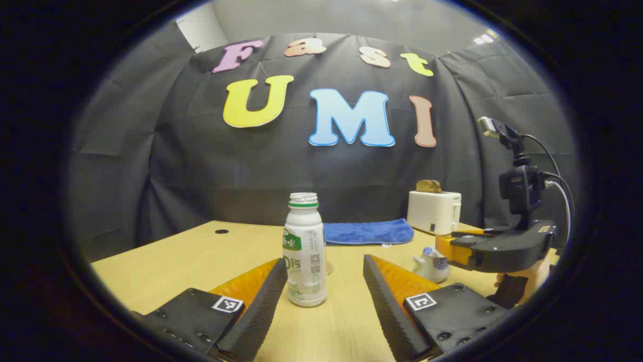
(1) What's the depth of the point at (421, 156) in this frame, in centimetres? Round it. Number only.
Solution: 73
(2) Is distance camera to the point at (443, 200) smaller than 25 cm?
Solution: no
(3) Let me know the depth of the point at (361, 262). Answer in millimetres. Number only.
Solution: 376
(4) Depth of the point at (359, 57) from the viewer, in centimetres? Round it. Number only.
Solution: 74
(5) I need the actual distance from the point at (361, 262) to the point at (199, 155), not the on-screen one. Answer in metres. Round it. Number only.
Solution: 0.84
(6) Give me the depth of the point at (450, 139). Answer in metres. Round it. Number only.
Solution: 0.74
